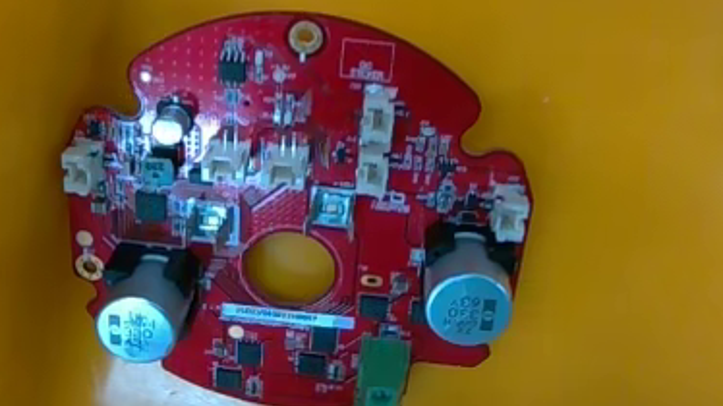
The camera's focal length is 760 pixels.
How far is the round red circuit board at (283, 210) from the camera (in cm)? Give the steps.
Physical span ≈ 9.1 cm
Edge pixels: (70, 210), (530, 210)
Span in the image = 530 - 70 = 460 px
Depth = focal length · physical span / span in the image = 760 · 9.1 / 460 = 15.0 cm
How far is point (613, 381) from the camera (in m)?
0.165
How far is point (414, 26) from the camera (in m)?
0.150
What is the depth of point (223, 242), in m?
0.151
